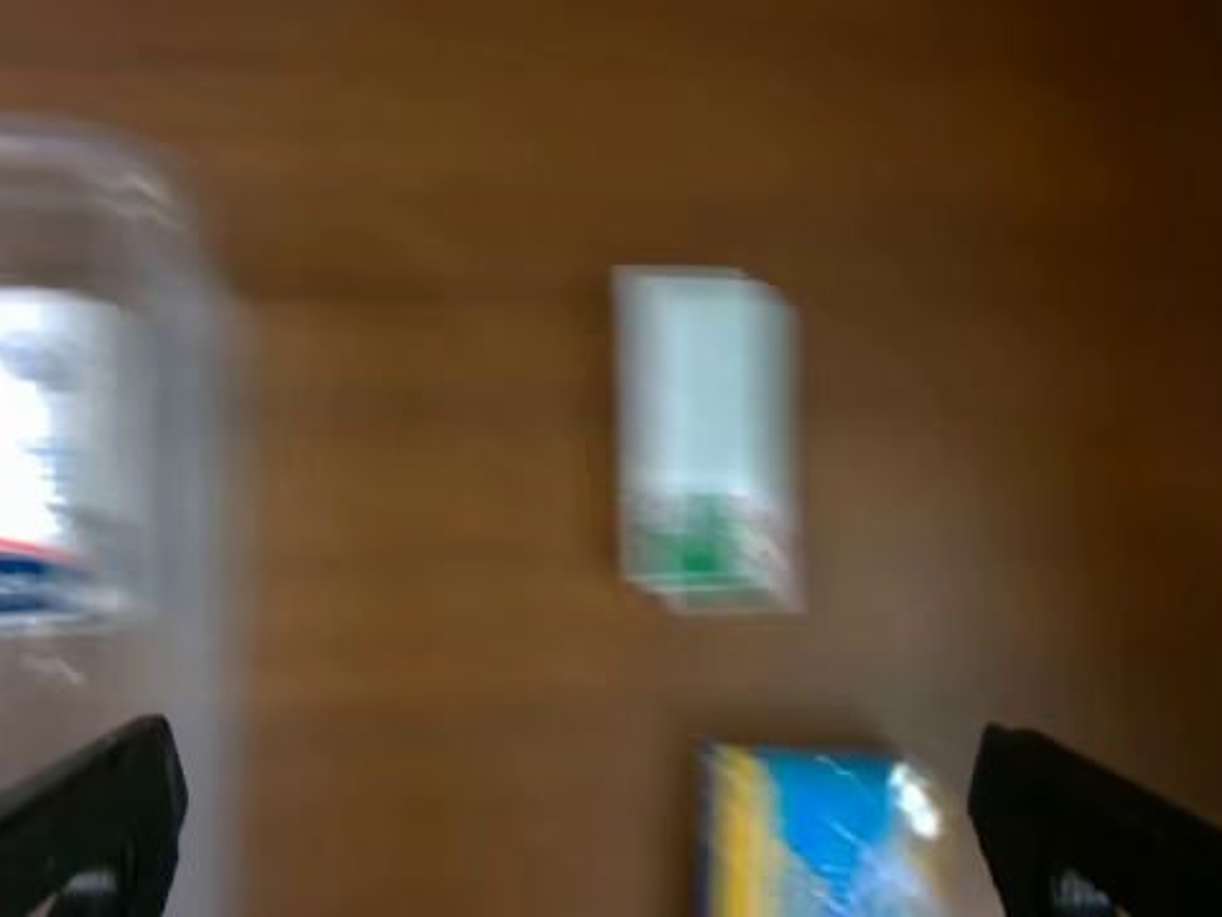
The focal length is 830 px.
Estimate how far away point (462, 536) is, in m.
0.321
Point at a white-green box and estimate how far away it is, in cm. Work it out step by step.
Location: (703, 322)
Opposite edges: (622, 440), (793, 437)
Span in the image = √((793 − 622)² + (440 − 437)²) = 171 px
True span ≈ 7.2 cm
Distance = focal length × true span ÷ span in the image = 830 × 7.2 ÷ 171 = 34.9 cm
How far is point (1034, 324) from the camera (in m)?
0.368
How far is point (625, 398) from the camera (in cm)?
33.5
